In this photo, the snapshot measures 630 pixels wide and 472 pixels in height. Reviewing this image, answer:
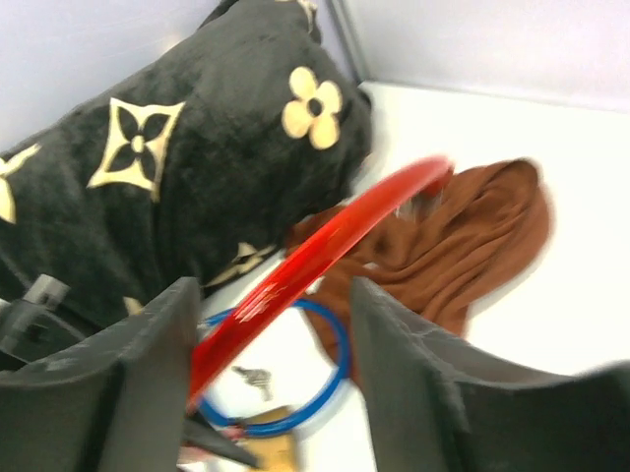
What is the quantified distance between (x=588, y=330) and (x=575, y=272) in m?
0.064

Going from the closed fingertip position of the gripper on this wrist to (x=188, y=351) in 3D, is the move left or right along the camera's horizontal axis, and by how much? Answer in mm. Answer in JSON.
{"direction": "left", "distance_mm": 25}

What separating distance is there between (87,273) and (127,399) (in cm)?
46.7

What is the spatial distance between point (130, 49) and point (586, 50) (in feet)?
2.061

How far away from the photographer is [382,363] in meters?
0.114

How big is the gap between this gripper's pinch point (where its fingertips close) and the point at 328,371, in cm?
33.7

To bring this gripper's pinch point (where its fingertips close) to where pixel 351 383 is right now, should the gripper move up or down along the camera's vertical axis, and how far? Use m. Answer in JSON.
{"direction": "down", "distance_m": 0.134}

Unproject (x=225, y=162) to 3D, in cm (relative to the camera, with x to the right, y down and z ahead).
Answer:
(-11.5, -9.4, 53.9)

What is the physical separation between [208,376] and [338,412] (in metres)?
0.325

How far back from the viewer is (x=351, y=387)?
1.432 ft

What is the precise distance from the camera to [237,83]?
0.545 metres

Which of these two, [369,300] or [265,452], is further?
[265,452]

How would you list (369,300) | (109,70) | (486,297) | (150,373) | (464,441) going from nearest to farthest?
(464,441), (150,373), (369,300), (486,297), (109,70)

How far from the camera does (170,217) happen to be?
522 mm

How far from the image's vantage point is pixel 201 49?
22.11 inches

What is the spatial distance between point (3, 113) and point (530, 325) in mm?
709

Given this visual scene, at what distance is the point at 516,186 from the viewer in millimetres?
489

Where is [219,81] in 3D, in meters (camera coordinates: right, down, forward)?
(-0.124, -0.200, 0.539)

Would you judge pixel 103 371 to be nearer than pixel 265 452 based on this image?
Yes

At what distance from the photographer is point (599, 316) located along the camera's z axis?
0.396 m

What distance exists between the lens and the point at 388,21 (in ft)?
2.480

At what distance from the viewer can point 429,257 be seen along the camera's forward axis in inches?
19.48

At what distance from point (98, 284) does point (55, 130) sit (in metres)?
0.228

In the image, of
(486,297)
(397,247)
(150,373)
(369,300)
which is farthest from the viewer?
(397,247)

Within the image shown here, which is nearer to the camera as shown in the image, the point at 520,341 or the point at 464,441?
the point at 464,441

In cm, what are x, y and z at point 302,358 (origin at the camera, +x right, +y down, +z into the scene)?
(-1.5, 13.9, 48.3)

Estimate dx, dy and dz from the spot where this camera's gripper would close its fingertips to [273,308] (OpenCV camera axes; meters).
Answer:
(0.001, 0.005, -0.020)
